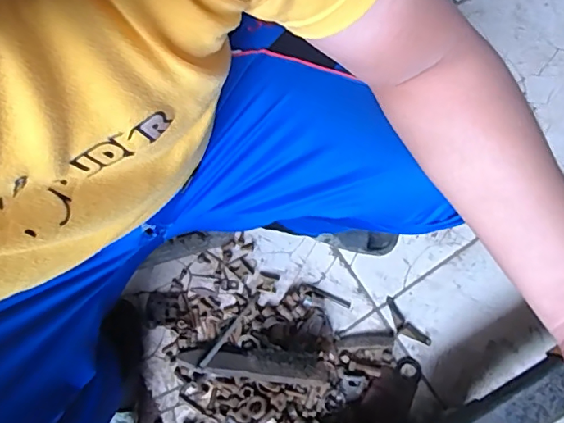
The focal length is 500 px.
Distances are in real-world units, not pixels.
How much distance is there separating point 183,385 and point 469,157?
677mm

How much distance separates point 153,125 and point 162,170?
0.302 ft

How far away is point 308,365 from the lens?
79.0 centimetres

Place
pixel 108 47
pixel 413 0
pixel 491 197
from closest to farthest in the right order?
pixel 108 47 < pixel 413 0 < pixel 491 197

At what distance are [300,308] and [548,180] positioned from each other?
58.0cm

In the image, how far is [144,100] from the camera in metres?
0.273

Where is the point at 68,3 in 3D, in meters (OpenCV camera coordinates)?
(-0.082, -0.080, 0.191)

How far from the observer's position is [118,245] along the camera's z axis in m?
0.515

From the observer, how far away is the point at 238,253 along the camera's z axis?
90.4cm

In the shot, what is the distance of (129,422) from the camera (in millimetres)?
783

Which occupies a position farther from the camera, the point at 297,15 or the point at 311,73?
the point at 311,73

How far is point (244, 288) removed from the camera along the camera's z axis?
35.06 inches

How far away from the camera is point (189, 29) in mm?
241

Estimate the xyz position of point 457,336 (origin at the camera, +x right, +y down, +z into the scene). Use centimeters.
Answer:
(31.1, 22.0, 88.1)

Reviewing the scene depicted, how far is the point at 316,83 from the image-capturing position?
475mm

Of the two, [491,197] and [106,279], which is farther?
[106,279]

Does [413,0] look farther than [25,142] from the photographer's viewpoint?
Yes

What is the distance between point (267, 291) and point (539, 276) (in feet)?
1.898

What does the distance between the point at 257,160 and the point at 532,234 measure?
0.849ft

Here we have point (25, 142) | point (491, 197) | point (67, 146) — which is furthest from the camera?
point (491, 197)

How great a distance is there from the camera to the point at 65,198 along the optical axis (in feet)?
1.050

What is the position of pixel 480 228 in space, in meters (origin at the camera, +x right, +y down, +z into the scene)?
(0.155, 0.013, 0.384)

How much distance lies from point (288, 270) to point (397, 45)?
0.611m
